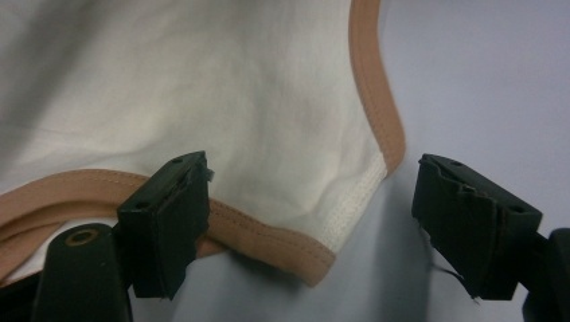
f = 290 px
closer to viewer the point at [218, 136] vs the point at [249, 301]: point at [249, 301]
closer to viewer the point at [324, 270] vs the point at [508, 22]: point at [324, 270]
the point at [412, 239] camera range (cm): 9.8
